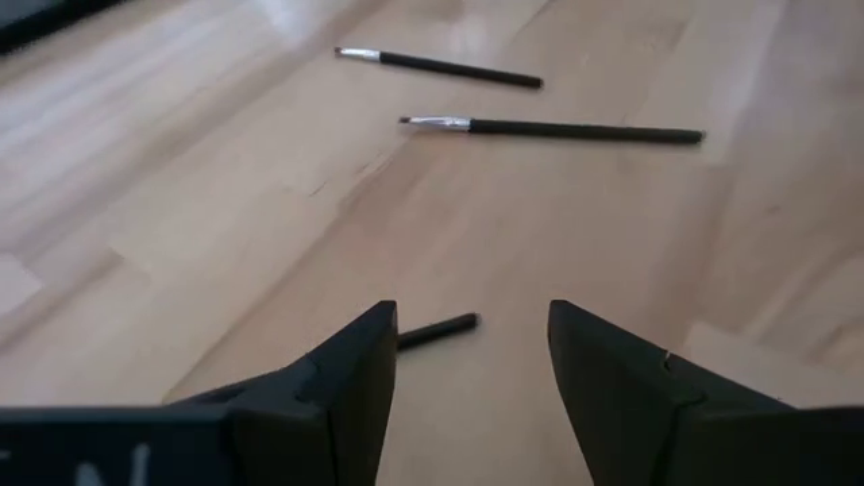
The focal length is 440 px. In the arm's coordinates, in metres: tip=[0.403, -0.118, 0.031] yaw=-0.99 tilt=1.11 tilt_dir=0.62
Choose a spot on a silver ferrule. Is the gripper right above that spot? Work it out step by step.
Silver ferrule: at (365, 54)
Where the gripper would land: (476, 385)
Gap right in the image ≈ -0.058 m
Gap up in the image ≈ 0.220 m
Image right, in the arm's axes = (cos(yaw), sin(yaw)) = (cos(-0.99), sin(-0.99)) = (0.549, -0.836)
Image up, in the arm's axes = (-sin(yaw), cos(yaw)) = (0.836, 0.549)
Move = gap right × image right + gap up × image up = -0.058 × (0.549, -0.836) + 0.220 × (0.836, 0.549) = (0.152, 0.169) m
Target = tip + move = (0.403, -0.118) + (0.152, 0.169) = (0.555, 0.051) m
Length of the move = √(0.152² + 0.169²) = 0.227 m
Lined up (within 0.02 m)? 0.227 ≥ 0.02, so no
